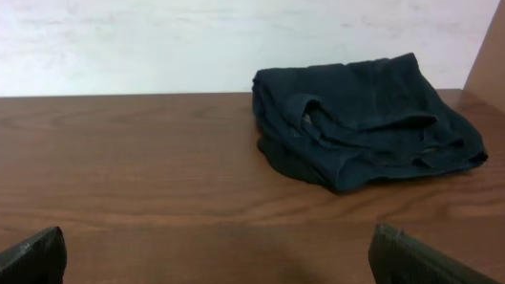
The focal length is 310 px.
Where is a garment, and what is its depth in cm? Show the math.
Position in the image: (358, 124)
Edges: (261, 135), (458, 113)
Apparent size = √((458 - 261)² + (135 - 113)²) = 198 px
True size ≈ 25.7 cm
Distance from the camera = focal length · true size / apparent size = 310 · 25.7 / 198 = 40.2 cm
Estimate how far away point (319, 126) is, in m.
0.38
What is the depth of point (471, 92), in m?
0.62
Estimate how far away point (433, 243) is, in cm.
30.5
